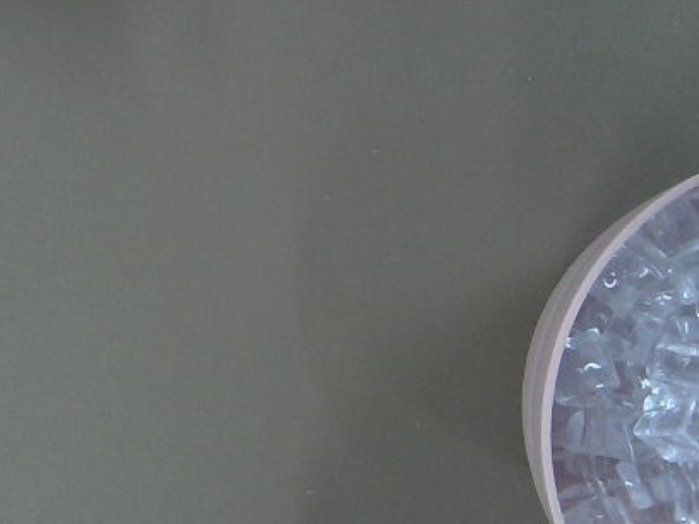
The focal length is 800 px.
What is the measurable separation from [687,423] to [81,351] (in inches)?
10.20

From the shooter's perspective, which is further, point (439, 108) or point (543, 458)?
point (439, 108)

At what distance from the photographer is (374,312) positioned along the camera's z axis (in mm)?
372

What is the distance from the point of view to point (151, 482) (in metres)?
0.358

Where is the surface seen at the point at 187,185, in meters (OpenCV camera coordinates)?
(-0.073, -0.035, 0.357)

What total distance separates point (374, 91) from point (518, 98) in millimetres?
68

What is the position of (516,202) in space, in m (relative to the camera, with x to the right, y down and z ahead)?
(0.078, -0.028, 0.381)

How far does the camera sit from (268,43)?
1.184ft

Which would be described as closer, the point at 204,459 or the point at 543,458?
the point at 543,458

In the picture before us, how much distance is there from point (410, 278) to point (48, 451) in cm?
18.3

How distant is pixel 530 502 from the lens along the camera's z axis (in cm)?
38.7

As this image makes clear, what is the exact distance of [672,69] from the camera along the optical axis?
39.0cm

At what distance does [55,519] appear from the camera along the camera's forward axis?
1.155 feet

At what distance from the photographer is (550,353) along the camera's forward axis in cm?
28.7

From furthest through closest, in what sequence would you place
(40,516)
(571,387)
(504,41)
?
(504,41)
(40,516)
(571,387)

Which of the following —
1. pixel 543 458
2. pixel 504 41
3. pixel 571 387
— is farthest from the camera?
pixel 504 41

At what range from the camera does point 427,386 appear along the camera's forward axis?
0.377m

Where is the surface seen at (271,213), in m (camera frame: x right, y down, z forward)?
(-0.036, -0.022, 0.363)

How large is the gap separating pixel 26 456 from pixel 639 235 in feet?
0.903

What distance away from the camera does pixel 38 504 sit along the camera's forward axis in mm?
351

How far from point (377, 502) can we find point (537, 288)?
12.5 centimetres

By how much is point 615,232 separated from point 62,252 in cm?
23.1

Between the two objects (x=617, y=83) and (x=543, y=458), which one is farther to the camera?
(x=617, y=83)
